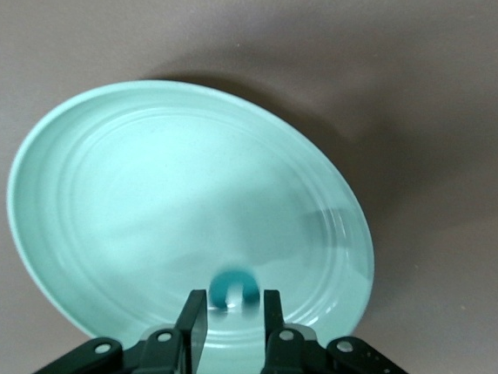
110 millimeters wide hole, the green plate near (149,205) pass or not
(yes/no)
No.
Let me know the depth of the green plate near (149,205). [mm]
Approx. 187 millimeters.
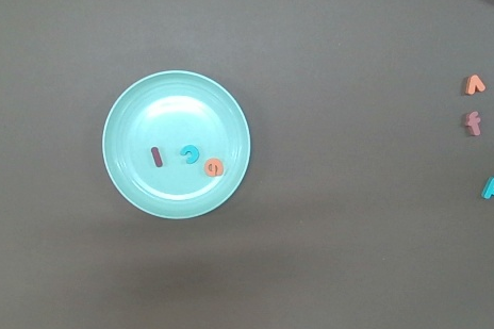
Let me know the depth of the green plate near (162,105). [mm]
Approx. 559 millimeters.
